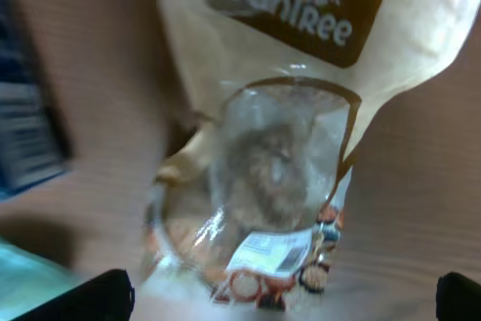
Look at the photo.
depth from camera for the snack pouch near (279, 176)
Roughly is fine. Tell me briefly.
About 0.17 m.
